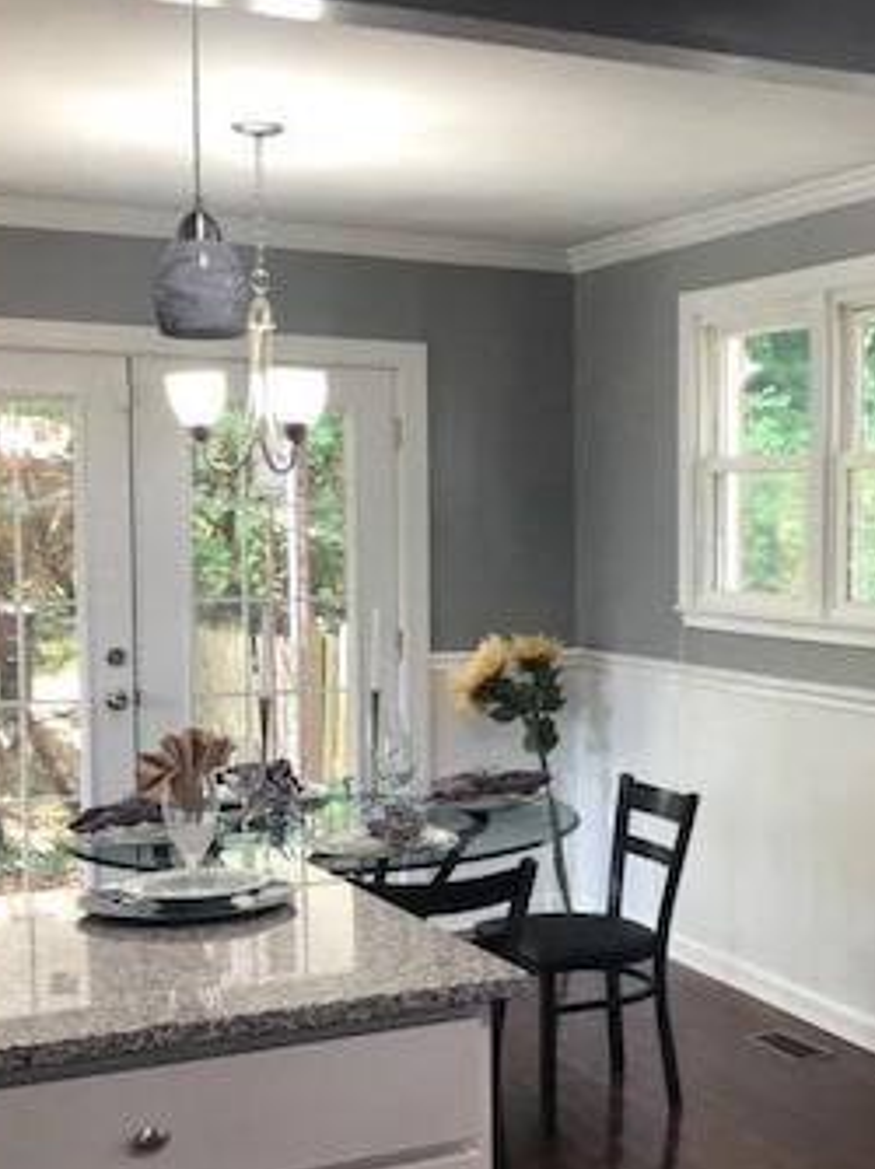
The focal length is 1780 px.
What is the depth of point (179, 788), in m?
2.67
